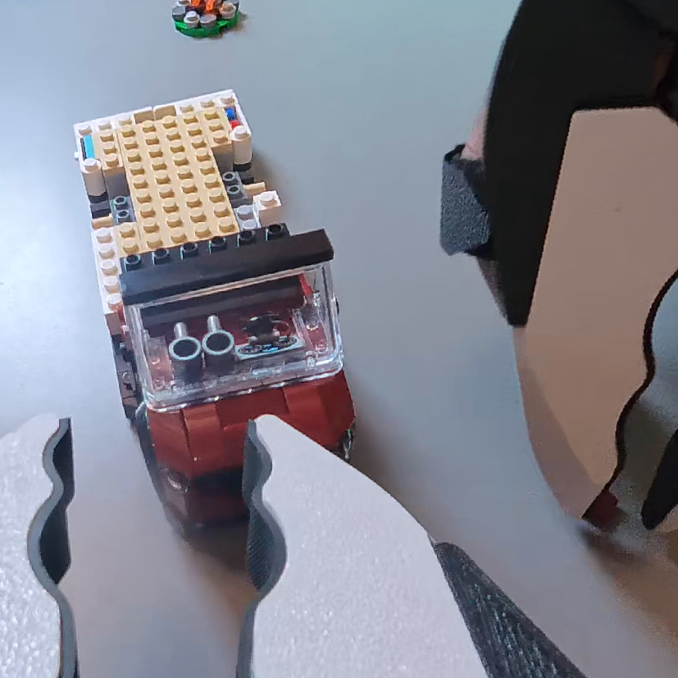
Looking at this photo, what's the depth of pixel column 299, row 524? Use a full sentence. Pixel column 299, row 524 is at a depth of 9.6 cm.
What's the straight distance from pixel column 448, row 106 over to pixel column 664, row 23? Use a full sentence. A string stretched from pixel column 448, row 106 to pixel column 664, row 23 would measure 18.2 cm.
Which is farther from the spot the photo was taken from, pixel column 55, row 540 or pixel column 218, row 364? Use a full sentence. Of the two, pixel column 55, row 540 and pixel column 218, row 364, the farther is pixel column 218, row 364.
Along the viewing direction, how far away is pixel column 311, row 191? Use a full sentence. The distance between the camera and pixel column 311, row 191 comes out to 27.1 cm.
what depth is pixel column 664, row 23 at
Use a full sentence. Pixel column 664, row 23 lies at roughly 13.4 cm from the camera.
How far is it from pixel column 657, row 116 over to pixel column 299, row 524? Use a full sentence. Going straight from pixel column 657, row 116 to pixel column 299, row 524 covers 9.6 cm.
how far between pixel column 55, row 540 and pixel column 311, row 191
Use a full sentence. The vector from pixel column 55, row 540 to pixel column 311, row 191 has a length of 20.1 cm.
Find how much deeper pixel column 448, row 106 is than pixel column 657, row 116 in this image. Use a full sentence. The camera's distance to pixel column 448, row 106 is greater than its distance to pixel column 657, row 116 by 16.9 cm.
